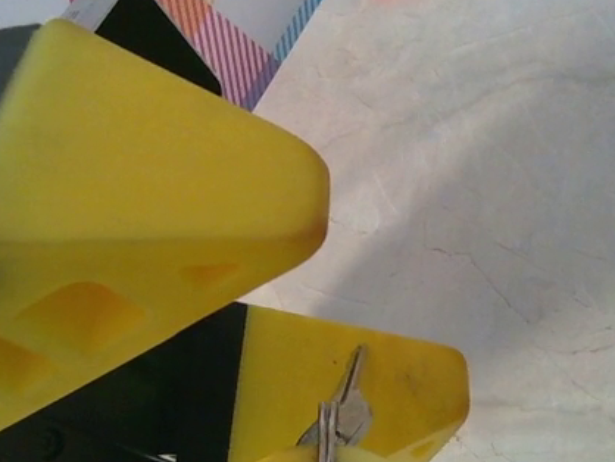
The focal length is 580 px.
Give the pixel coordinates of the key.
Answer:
(343,415)

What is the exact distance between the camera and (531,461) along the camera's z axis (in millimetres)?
249

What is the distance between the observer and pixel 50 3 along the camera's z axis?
0.577 m

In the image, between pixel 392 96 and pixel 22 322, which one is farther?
pixel 392 96

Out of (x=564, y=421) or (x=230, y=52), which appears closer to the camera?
(x=564, y=421)

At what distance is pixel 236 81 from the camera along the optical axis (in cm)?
68.8

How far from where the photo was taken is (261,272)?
0.067 meters

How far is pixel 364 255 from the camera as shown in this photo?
39.4 centimetres

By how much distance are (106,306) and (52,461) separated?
2.63 inches

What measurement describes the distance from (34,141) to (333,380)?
0.298 feet

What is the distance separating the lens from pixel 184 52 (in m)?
0.157

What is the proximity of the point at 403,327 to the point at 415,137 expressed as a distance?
14.3 cm

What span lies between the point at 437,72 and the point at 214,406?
1.132 ft

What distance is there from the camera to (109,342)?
6.8 cm

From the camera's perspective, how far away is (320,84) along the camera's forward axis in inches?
21.58

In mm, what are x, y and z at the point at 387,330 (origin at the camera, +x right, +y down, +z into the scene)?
(48, 60, 347)

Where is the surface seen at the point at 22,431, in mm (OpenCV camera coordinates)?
(-55, 39, 110)

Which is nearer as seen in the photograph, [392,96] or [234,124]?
[234,124]
